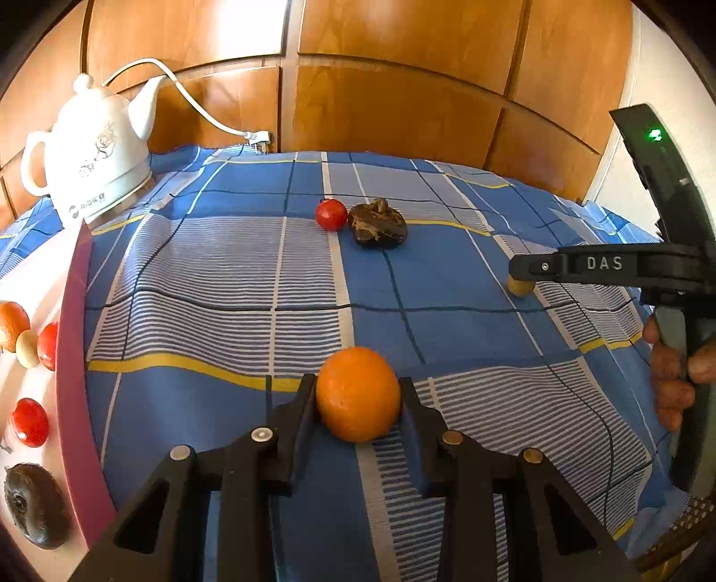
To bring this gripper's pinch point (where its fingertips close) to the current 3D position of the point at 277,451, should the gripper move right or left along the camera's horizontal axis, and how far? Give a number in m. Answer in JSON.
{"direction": "left", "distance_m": 0.024}

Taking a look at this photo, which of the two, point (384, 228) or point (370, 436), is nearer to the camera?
point (370, 436)

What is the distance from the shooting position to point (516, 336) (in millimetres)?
167

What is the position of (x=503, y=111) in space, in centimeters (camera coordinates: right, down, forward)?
(27.8, -37.8, 35.7)

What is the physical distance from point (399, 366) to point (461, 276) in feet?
0.338

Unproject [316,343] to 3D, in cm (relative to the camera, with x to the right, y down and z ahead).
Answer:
(-2.0, 1.6, 14.1)

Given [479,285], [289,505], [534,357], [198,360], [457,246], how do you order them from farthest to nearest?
1. [457,246]
2. [479,285]
3. [534,357]
4. [198,360]
5. [289,505]

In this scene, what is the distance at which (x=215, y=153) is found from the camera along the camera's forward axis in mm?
333

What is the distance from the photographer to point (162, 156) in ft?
1.059

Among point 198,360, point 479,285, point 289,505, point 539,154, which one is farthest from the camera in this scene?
point 539,154

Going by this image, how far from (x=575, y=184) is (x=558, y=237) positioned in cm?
41.7

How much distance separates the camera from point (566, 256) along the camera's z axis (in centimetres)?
10.7

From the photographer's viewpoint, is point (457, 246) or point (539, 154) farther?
point (539, 154)

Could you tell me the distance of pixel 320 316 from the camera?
154 mm

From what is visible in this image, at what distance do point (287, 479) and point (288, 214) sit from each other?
213 mm

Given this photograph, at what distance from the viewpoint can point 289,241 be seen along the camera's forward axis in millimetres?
200

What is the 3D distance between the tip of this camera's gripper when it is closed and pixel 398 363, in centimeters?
2.5

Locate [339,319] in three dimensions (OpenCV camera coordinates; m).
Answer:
(-0.009, 0.004, 0.154)

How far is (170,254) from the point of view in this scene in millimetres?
166

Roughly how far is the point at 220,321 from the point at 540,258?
0.201 meters

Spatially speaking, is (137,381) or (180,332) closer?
(137,381)

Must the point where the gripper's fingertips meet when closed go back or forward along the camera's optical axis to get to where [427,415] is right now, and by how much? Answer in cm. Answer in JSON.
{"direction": "back", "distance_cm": 3.9}

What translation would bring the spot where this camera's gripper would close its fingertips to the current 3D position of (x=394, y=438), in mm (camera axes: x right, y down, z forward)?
(17, 20, -20)

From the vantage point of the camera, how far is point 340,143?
393mm

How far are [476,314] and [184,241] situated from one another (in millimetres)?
224

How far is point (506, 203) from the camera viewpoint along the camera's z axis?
13.28 inches

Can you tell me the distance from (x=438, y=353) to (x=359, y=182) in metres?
0.231
